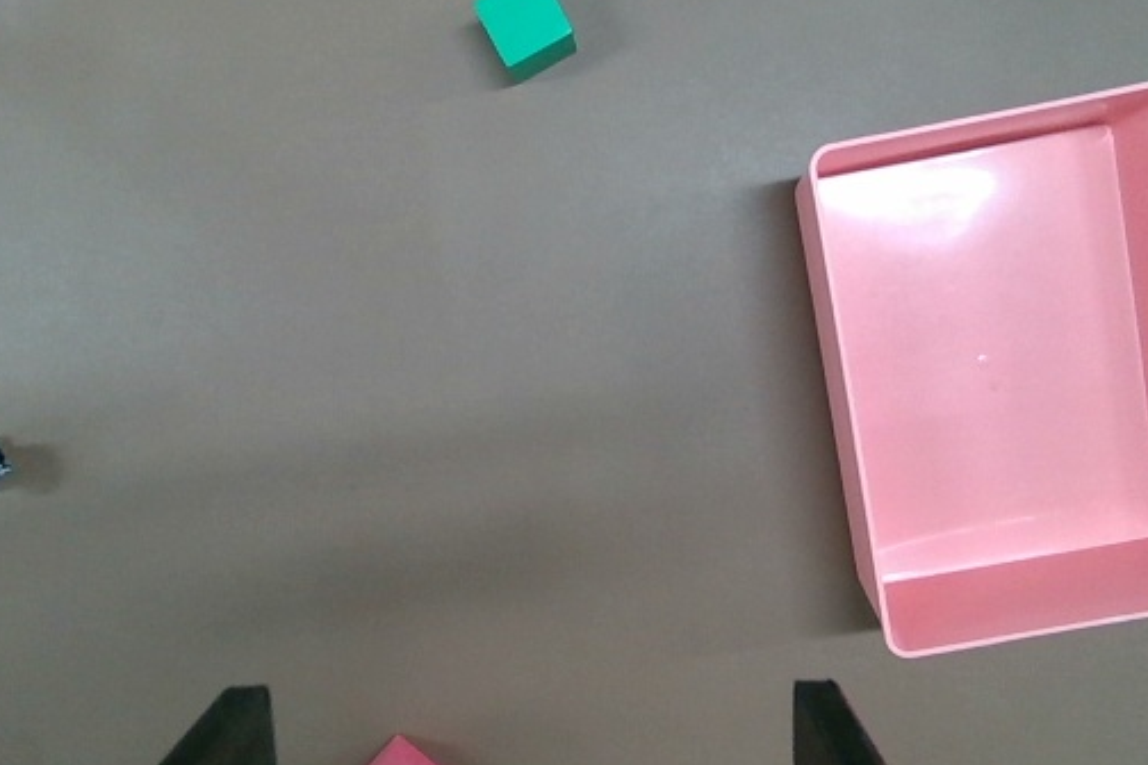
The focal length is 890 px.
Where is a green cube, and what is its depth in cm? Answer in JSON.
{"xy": [525, 19], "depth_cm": 56.0}
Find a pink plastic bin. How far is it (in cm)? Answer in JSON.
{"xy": [1030, 285], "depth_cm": 61.7}
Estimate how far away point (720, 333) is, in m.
0.630
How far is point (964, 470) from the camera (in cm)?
63.3
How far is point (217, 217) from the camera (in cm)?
63.5
